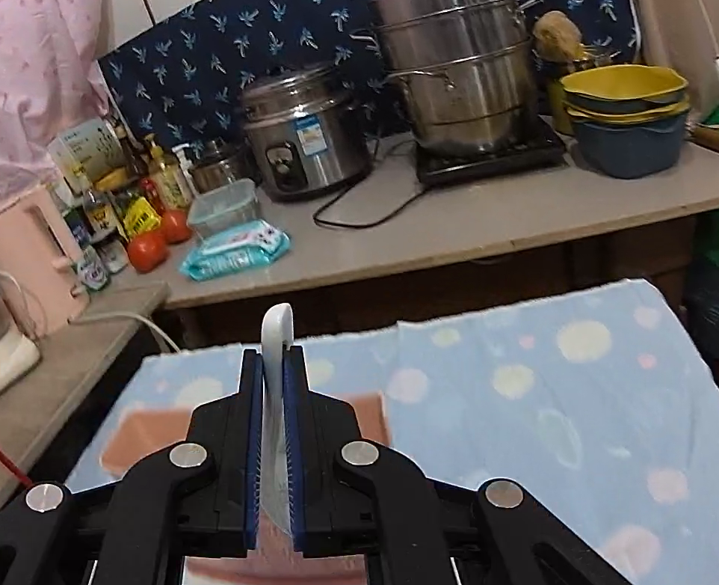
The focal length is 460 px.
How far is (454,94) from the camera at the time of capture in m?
0.721

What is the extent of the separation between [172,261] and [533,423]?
75.0cm

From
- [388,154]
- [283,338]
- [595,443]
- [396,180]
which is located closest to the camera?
[283,338]

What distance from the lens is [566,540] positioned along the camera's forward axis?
5.4 centimetres

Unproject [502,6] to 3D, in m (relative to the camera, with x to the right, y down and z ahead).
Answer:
(0.261, -0.460, 0.642)

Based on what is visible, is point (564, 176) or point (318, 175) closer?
point (564, 176)

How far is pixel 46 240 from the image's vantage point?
666 mm

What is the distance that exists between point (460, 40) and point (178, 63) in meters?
0.806

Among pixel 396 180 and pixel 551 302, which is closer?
pixel 551 302

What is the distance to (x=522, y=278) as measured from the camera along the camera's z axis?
2.474 feet

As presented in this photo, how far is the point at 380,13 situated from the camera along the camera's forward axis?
711 mm

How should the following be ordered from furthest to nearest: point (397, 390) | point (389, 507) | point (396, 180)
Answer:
1. point (396, 180)
2. point (397, 390)
3. point (389, 507)

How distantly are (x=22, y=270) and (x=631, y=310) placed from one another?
0.895 meters

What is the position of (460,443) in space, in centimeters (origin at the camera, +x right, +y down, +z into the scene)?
(9.3, 13.4, 39.3)

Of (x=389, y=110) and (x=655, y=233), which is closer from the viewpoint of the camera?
(x=655, y=233)

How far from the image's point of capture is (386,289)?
0.741 m

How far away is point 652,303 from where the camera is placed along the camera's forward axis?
0.460m

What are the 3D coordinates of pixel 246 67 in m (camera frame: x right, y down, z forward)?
(-0.279, -0.581, 1.074)

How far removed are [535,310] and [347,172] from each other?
55.6 centimetres

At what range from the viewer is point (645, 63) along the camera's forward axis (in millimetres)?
811

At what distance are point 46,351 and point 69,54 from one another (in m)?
0.831

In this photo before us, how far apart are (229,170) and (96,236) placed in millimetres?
372

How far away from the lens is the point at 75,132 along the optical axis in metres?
1.030
